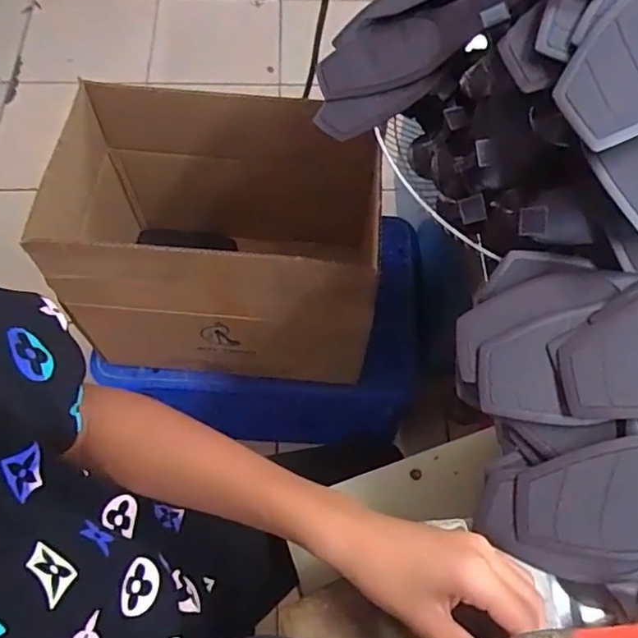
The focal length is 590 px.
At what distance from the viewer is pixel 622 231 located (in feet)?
1.443

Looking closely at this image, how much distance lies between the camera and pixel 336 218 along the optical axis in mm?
1100

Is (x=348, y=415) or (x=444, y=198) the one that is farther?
(x=348, y=415)

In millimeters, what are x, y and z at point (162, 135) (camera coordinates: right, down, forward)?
(-248, -292, 949)

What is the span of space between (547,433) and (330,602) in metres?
0.195

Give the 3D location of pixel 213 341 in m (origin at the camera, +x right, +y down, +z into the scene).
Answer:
(-0.166, 0.035, 0.925)

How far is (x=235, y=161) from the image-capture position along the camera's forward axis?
99.4cm

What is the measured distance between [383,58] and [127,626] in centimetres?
51.6

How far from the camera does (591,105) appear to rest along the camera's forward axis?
386mm

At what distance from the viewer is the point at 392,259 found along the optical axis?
3.834ft

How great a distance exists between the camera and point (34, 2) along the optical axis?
1.947m

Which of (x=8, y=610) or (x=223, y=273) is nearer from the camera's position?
(x=8, y=610)

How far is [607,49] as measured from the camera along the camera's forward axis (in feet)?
1.282

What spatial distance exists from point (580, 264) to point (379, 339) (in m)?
0.676

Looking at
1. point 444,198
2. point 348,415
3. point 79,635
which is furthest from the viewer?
point 348,415

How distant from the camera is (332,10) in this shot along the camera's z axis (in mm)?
859

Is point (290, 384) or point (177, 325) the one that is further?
point (290, 384)

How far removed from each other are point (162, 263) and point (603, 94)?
53.1 cm

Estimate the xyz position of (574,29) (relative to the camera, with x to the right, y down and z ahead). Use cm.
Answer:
(17.7, -20.0, 40.8)

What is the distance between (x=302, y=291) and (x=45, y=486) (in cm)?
45.5

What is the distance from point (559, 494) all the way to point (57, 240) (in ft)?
2.057

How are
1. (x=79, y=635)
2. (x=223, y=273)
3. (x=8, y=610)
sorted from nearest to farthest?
(x=8, y=610)
(x=79, y=635)
(x=223, y=273)

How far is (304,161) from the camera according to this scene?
97.7 cm
